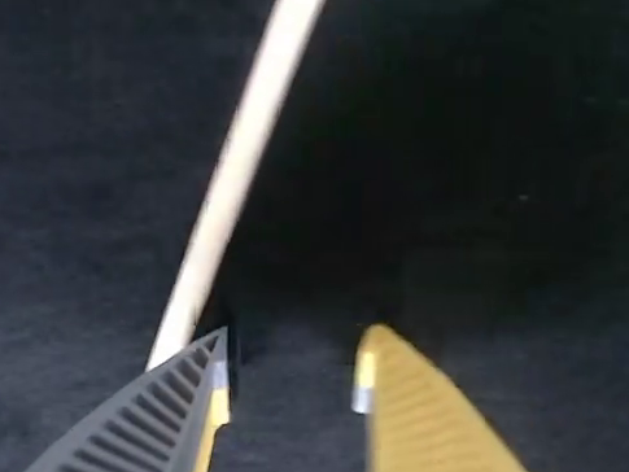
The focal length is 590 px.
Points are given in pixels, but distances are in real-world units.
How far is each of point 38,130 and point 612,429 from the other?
147mm

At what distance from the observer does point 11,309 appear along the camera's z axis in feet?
0.445

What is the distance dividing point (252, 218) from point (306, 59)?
34 mm

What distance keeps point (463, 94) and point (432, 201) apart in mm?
22

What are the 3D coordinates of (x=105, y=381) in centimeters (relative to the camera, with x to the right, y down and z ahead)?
(-5.2, 3.7, 14.3)

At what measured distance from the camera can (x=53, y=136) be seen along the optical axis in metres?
0.119

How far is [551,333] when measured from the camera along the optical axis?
0.135 meters

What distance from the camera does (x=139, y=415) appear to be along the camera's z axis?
9.7cm

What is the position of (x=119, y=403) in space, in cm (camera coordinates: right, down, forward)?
(-3.3, 2.9, 9.8)

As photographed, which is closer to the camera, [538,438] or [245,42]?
[245,42]

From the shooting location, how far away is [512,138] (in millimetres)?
118

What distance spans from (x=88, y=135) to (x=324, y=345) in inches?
2.75

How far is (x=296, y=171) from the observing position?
0.397 ft

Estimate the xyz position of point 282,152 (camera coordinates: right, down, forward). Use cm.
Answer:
(-0.7, -1.7, 11.9)

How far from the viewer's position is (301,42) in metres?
0.111

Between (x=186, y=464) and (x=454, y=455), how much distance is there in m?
0.042

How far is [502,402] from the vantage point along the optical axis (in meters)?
0.142

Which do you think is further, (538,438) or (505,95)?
(538,438)

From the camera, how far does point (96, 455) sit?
8.7 centimetres
